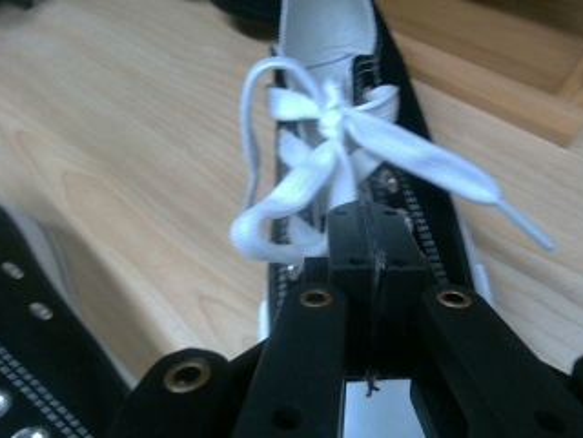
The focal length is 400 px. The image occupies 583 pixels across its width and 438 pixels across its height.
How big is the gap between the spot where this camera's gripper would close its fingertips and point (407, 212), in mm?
45

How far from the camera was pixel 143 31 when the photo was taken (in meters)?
0.31

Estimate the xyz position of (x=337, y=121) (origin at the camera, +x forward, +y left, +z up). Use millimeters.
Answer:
(128, -15, 32)

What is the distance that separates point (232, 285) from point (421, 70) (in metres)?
0.17

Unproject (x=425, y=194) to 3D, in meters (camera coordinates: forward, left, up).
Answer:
(0.152, -0.053, 0.010)

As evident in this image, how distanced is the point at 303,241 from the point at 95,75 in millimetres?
251

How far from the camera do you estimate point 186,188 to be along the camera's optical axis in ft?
0.75

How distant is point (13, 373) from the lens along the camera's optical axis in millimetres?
129

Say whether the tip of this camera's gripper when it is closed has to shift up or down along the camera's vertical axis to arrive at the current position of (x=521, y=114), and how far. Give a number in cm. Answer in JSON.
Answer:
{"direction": "up", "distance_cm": 6.3}

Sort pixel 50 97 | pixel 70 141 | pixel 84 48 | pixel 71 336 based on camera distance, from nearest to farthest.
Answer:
1. pixel 71 336
2. pixel 70 141
3. pixel 50 97
4. pixel 84 48

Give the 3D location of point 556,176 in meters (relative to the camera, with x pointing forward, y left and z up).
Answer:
(0.192, -0.136, 0.022)

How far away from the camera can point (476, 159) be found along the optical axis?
205 millimetres

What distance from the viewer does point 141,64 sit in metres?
0.29

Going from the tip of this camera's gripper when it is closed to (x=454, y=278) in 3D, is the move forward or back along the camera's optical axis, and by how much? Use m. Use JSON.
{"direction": "forward", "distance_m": 0.022}

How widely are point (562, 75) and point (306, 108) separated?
0.575ft

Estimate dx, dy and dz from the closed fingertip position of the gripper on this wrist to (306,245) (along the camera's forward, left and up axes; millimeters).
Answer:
(7, 13, -1)

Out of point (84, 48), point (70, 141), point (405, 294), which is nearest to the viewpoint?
point (405, 294)

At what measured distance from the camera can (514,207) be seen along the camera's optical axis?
18.8 cm

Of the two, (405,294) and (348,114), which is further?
(348,114)

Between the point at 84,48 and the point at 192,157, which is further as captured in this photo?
the point at 84,48

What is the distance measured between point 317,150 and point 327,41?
0.06m

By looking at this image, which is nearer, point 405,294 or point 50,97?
point 405,294

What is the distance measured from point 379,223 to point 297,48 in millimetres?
100

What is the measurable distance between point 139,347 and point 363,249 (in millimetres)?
143

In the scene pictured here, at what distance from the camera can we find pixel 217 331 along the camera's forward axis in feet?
0.60

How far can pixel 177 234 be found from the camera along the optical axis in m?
0.21

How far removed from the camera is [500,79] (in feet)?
0.71
